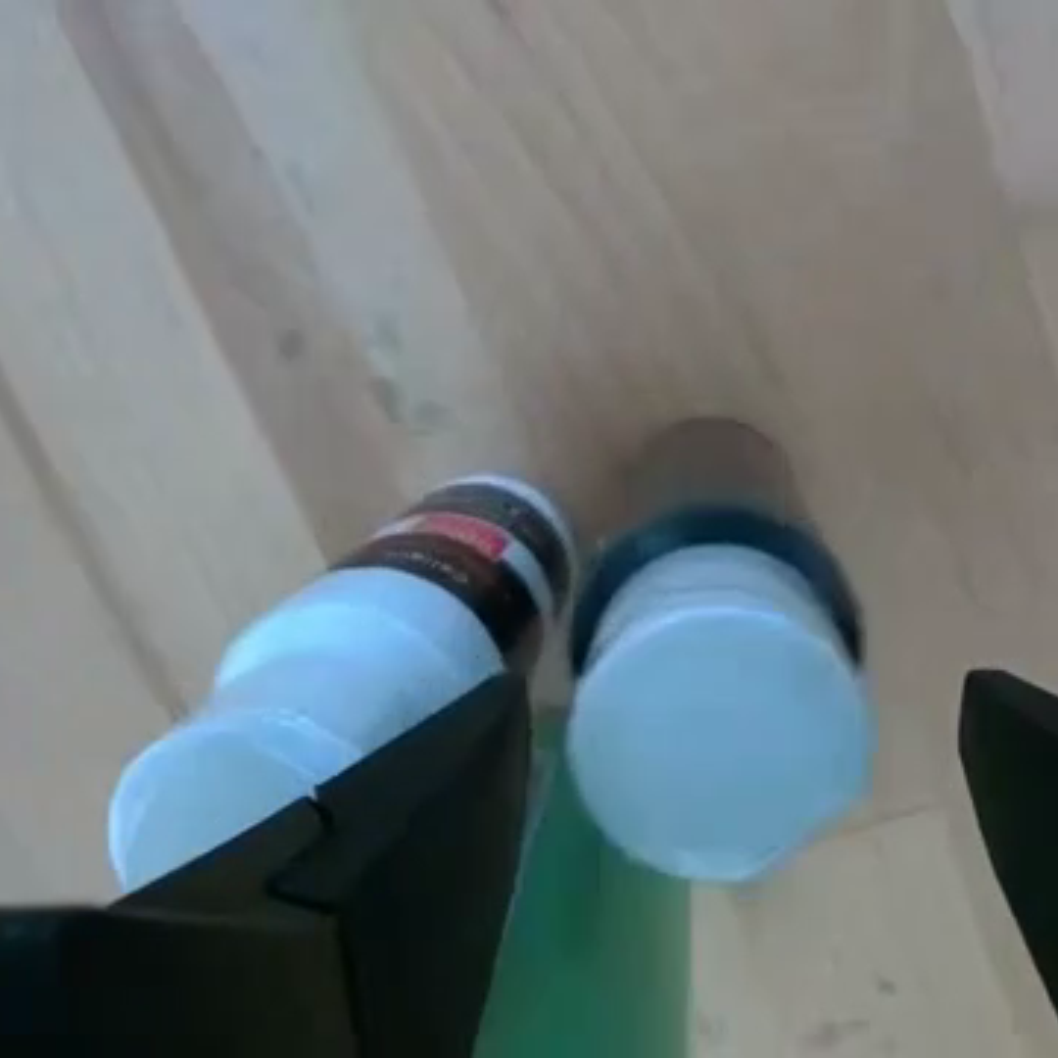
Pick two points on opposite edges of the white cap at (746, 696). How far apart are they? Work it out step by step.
Real size ≈ 2.7 cm
Endpoints: (579, 785), (841, 646)
Apparent size = √((841 − 579)² + (785 − 646)²) = 297 px
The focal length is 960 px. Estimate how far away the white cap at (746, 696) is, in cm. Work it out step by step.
Depth = focal length × real size / apparent size = 960 × 2.7 / 297 = 8.7 cm
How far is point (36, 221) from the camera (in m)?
0.171
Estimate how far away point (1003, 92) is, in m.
0.158
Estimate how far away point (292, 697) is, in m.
0.090
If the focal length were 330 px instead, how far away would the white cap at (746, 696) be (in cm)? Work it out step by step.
Depth = focal length × real size / apparent size = 330 × 2.7 / 297 = 3.0 cm
